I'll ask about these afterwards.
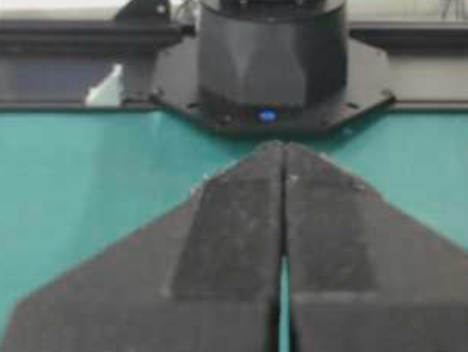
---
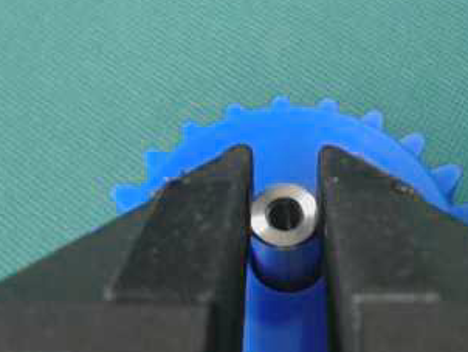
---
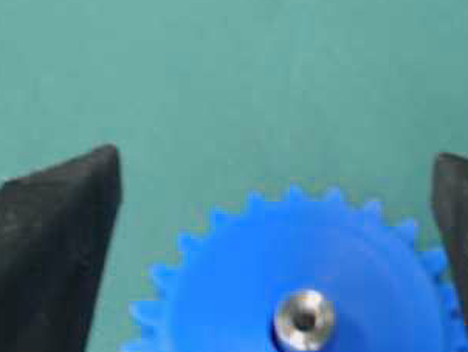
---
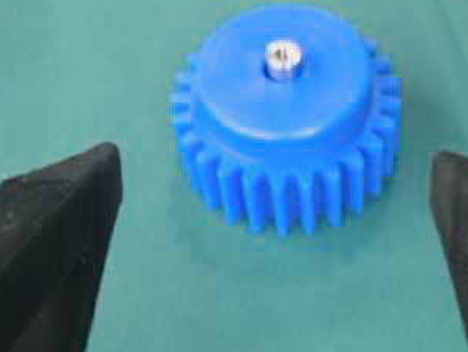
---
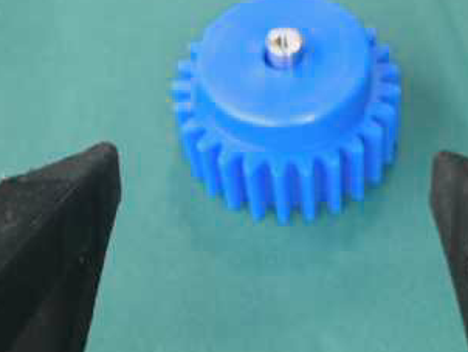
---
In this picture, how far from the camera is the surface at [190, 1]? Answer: 41.6 cm
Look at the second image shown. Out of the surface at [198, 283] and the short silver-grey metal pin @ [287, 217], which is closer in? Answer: the surface at [198, 283]
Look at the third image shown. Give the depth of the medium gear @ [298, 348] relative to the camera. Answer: 19.8 cm
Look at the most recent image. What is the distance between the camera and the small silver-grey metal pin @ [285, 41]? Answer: 33.4 cm
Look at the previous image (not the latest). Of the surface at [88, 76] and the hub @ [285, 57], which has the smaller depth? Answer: the hub @ [285, 57]
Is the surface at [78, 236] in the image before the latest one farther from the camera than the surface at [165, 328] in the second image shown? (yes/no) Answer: yes
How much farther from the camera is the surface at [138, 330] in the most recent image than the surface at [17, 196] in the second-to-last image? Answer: 20.7 cm
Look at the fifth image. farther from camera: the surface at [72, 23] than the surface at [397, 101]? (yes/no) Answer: yes
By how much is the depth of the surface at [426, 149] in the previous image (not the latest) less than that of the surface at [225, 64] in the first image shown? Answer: 41.6 cm
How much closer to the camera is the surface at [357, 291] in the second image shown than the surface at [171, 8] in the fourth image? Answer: 31.3 cm
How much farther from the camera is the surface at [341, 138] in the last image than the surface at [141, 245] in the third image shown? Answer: 6.5 cm
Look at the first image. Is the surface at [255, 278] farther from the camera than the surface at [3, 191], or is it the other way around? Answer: the surface at [3, 191]
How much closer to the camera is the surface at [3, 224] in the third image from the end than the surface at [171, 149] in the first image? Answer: 65.5 cm
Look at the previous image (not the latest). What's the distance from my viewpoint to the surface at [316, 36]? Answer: 34.1 cm
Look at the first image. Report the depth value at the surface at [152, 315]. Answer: 9.2 cm
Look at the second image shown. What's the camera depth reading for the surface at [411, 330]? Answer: 9.0 cm
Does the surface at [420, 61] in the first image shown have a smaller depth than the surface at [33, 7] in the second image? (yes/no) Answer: no
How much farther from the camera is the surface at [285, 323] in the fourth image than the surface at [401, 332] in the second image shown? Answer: 23.9 cm
